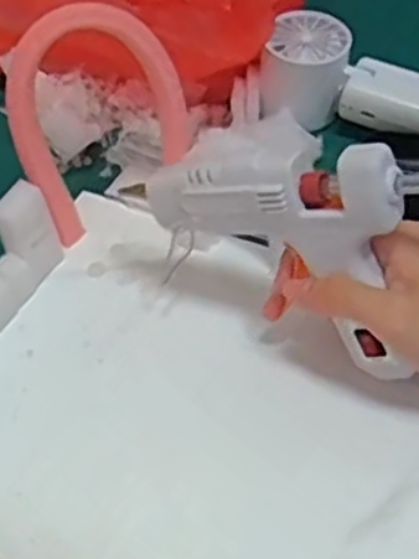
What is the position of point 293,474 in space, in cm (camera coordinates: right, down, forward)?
(3.7, 8.7, 38.4)

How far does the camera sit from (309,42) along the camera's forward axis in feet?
1.71

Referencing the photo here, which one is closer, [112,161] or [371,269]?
[371,269]

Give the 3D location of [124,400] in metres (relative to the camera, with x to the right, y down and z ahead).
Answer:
(-0.041, 0.059, 0.413)

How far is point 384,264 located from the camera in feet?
1.21

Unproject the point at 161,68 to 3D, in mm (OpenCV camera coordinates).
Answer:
(-24, -108, 437)

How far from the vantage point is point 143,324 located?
0.44 meters

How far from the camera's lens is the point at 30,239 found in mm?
445

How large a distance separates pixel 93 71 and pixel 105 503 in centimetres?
29.3

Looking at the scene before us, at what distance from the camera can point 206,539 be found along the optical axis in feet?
1.20

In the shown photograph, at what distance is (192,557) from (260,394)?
0.279 feet

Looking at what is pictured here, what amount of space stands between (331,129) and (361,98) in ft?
0.12

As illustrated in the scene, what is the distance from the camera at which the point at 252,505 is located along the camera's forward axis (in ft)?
1.23

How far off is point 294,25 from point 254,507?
0.30 m

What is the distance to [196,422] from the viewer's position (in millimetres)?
404

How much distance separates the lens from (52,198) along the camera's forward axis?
0.46 meters

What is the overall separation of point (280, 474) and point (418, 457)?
6.1 cm

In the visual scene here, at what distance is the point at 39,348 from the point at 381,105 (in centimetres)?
24.6

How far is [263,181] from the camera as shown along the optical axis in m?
0.36
